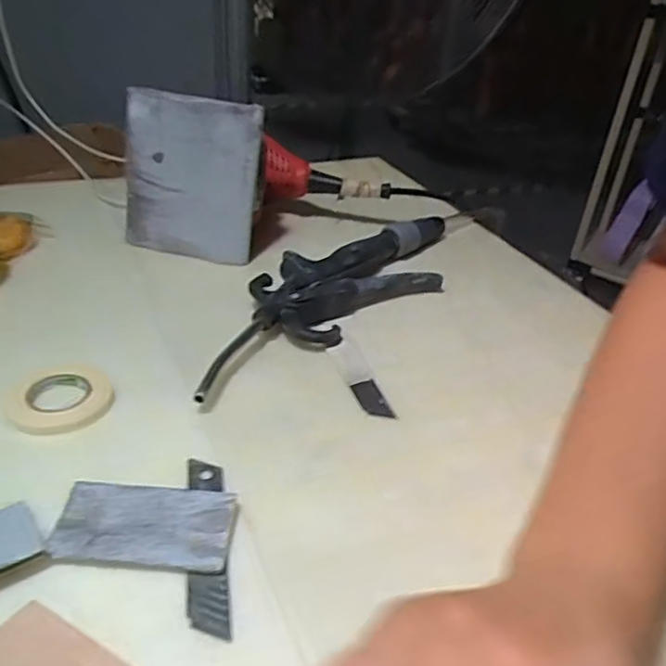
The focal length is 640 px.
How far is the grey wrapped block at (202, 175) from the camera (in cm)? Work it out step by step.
Opposite edges: (195, 96), (195, 258)
Actual size ~ 12.9 cm
Apparent size = 258 - 96 = 162 px
Distance from the camera = focal length * actual size / apparent size = 640 * 12.9 / 162 = 51.0 cm
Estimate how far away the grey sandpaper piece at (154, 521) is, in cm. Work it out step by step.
Opposite edges: (58, 518), (233, 534)
Actual size ~ 8.1 cm
Apparent size = sqrt((233 - 58)**2 + (534 - 518)**2) = 176 px
Distance from the camera = focal length * actual size / apparent size = 640 * 8.1 / 176 = 29.5 cm
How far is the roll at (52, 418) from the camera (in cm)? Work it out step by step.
Opposite edges: (3, 411), (114, 392)
Actual size ~ 6.4 cm
Apparent size = sqrt((114 - 3)**2 + (411 - 392)**2) = 113 px
Distance from the camera = focal length * actual size / apparent size = 640 * 6.4 / 113 = 36.2 cm
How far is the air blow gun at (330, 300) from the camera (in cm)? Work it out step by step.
Opposite edges: (195, 392), (442, 289)
Actual size ~ 20.2 cm
Apparent size = sqrt((442 - 195)**2 + (392 - 289)**2) = 268 px
Distance from the camera = focal length * actual size / apparent size = 640 * 20.2 / 268 = 48.2 cm
